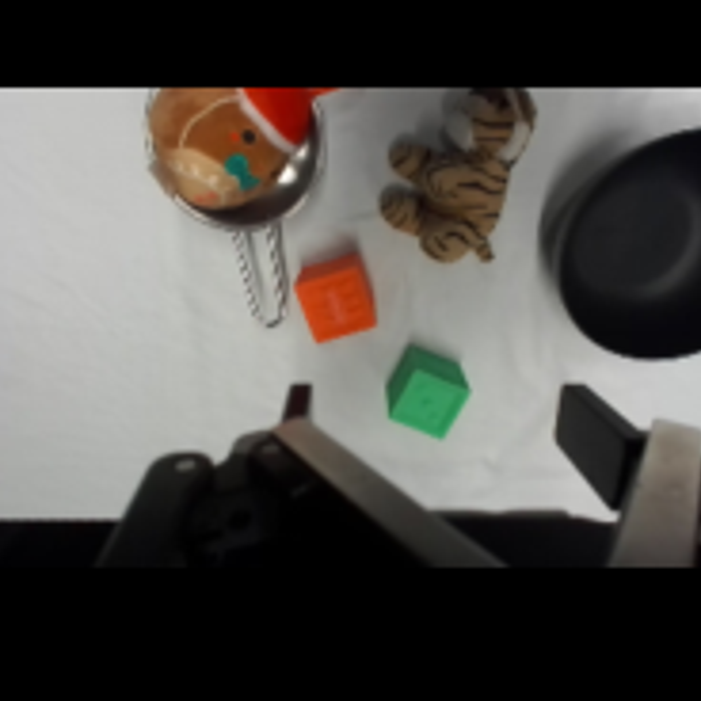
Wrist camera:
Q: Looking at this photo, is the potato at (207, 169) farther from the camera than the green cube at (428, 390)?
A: no
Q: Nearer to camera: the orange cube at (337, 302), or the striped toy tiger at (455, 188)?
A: the striped toy tiger
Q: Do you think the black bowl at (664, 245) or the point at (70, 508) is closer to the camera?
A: the black bowl at (664, 245)
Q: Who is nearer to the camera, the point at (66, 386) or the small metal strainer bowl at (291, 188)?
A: the small metal strainer bowl at (291, 188)
